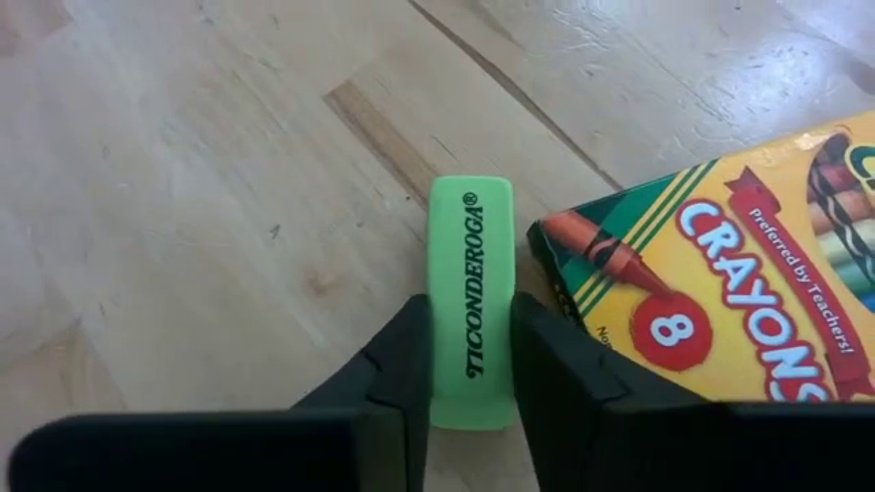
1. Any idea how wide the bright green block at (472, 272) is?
18 mm
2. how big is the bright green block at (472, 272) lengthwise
59 mm
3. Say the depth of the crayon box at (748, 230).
106 mm
